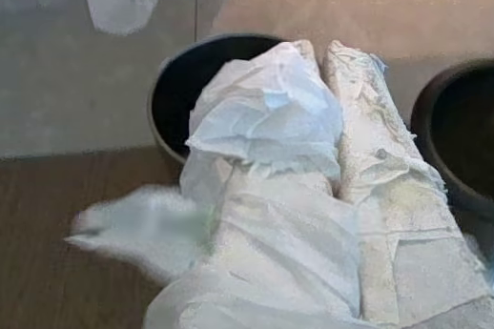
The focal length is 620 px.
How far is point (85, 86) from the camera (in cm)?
108.6
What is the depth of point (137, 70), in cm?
110.3
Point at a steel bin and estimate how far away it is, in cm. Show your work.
Location: (174, 87)
Edge pixels: (154, 135), (238, 34)
Apparent size = √((238 − 154)² + (135 − 34)²) = 131 px
True size ≈ 15.4 cm
Depth = focal length × true size ÷ apparent size = 620 × 15.4 ÷ 131 = 72.9 cm
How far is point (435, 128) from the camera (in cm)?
62.0
